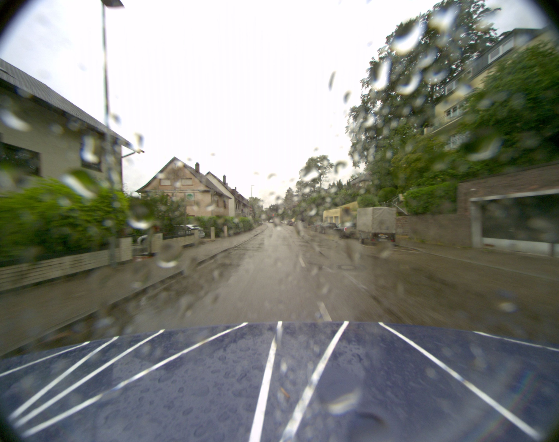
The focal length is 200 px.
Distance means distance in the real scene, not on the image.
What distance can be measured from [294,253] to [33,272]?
28.5 ft

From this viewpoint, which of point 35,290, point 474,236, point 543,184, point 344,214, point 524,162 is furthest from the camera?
point 344,214

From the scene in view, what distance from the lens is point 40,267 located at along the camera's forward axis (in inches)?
187

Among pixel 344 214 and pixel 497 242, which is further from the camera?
pixel 344 214

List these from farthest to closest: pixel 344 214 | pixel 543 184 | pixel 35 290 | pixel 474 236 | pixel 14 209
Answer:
pixel 344 214 > pixel 474 236 > pixel 543 184 > pixel 14 209 > pixel 35 290

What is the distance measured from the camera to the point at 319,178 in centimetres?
6097

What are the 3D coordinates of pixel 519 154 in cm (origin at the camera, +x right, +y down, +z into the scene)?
(1592, -458, 1310)

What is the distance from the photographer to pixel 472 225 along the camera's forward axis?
377 inches

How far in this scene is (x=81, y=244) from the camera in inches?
225

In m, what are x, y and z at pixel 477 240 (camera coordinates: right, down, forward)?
(9.60, 0.86, 9.58)

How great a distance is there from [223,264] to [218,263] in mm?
309

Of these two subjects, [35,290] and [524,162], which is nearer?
[35,290]

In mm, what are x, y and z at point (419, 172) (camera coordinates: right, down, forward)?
(11881, -4372, 16845)

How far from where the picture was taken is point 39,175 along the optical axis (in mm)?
8655

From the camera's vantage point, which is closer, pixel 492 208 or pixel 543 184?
pixel 543 184

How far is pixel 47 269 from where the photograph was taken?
4912mm

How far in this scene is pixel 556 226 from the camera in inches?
272

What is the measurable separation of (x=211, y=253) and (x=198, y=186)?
20.7 metres

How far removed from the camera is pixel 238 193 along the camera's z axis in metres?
51.4

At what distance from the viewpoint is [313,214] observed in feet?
162

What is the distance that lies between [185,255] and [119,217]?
12.1 feet

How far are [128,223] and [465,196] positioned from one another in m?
15.1

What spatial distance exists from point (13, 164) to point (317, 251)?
49.0 ft
